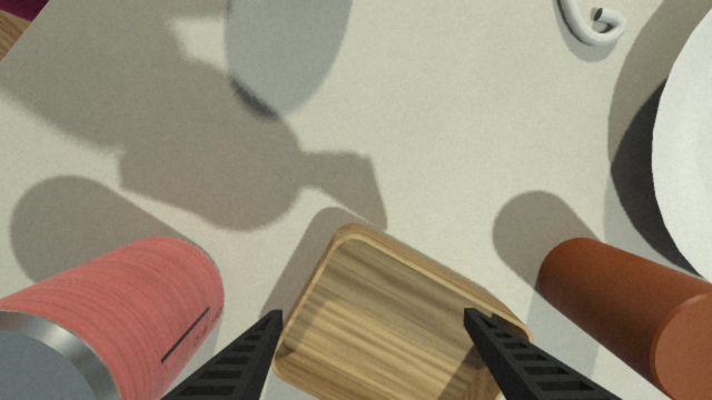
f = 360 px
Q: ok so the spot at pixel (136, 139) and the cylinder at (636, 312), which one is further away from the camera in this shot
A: Farther: the spot at pixel (136, 139)
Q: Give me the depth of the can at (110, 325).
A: Maybe 13.3cm.
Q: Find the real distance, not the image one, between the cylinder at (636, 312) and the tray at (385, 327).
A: Around 13.0cm, point to point.
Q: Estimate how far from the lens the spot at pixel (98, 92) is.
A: It's roughly 21.1cm from the lens.
